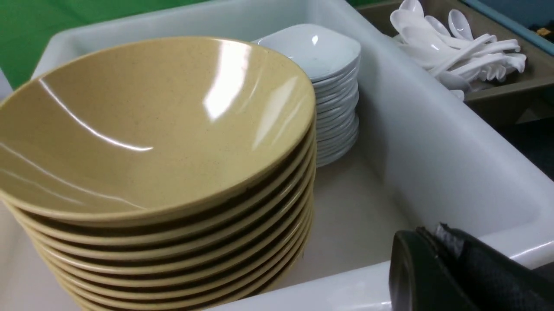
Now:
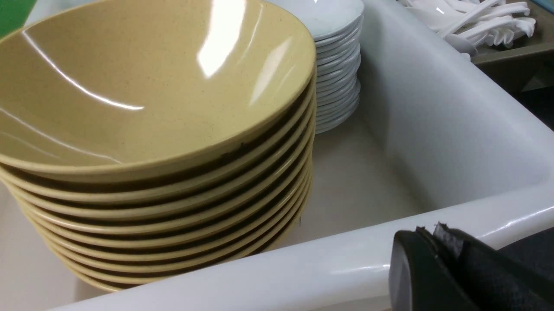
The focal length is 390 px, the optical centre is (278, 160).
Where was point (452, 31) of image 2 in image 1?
[446, 67]
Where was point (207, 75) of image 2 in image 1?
[213, 115]
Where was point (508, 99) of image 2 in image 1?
[499, 139]
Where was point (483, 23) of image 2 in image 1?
[476, 60]
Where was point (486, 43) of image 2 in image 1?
[480, 78]
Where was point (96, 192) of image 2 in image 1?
[110, 236]
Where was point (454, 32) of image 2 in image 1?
[448, 68]
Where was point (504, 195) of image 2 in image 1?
[497, 234]
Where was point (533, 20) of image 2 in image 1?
[524, 56]
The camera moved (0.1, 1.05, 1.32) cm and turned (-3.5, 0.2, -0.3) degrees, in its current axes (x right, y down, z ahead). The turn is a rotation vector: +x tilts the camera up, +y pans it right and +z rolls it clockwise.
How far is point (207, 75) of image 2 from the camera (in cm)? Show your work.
In image 1: (213, 115)
Lens distortion: small
Without the rotation = (213, 115) rotated by (3.5, -0.2, 0.3) degrees = (211, 90)
Parallax in y = 90 - 75 = 15 px
Pixels from centre = 90 - 160 = -70 px
Depth = (focal length * move down - pixels from centre * move ahead) / parallax = (390 * 1.05 - (-70) * 1.32) / 15 = (409.5 - (-92.4)) / 15 = 501.9 / 15 = 33.5 cm
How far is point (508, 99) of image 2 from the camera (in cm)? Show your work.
In image 1: (499, 139)
Lens distortion: small
Without the rotation = (499, 139) rotated by (3.5, -0.2, 0.3) degrees = (498, 116)
Parallax in y = 116 - 99 = 17 px
Pixels from centre = 116 - 160 = -44 px
Depth = (focal length * move down - pixels from centre * move ahead) / parallax = (390 * 1.05 - (-44) * 1.32) / 17 = (409.5 - (-58.08)) / 17 = 467.58 / 17 = 27.5 cm
